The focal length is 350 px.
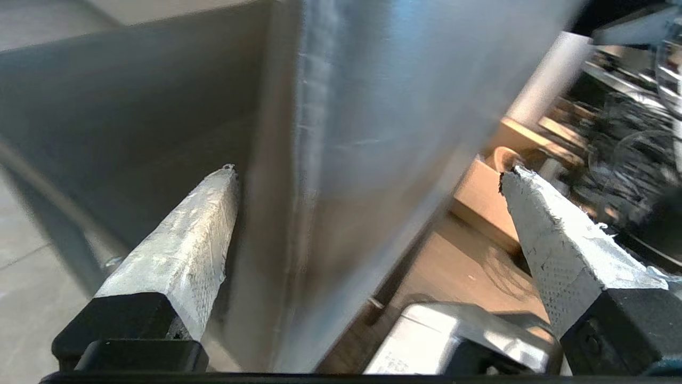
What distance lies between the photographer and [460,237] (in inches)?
39.23

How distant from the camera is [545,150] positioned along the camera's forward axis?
100.4 centimetres

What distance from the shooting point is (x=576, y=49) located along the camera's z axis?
96.3 centimetres

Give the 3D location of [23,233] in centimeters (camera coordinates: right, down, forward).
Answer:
(-73.8, 8.5, 79.0)

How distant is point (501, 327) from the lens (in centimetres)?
59.9

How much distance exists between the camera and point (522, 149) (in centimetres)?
104.8

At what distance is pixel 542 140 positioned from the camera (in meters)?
1.030

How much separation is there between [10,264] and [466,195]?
1092 mm

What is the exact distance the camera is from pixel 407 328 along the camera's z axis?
570 millimetres

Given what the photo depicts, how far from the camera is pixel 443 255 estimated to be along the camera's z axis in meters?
0.977

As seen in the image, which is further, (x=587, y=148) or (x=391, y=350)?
(x=587, y=148)

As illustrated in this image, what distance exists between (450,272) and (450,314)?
1.274ft

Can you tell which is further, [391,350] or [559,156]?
[559,156]

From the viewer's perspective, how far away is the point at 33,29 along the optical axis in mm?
1323

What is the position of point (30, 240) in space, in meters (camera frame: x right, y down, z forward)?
(-0.715, 0.100, 0.782)

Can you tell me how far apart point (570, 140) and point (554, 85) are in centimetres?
17.9

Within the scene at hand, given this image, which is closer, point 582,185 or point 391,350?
point 391,350

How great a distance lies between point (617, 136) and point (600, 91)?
0.867 feet

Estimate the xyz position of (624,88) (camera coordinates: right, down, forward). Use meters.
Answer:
(0.888, -0.339, 1.083)

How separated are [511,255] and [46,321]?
1106 mm

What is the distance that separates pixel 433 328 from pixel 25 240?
907 millimetres
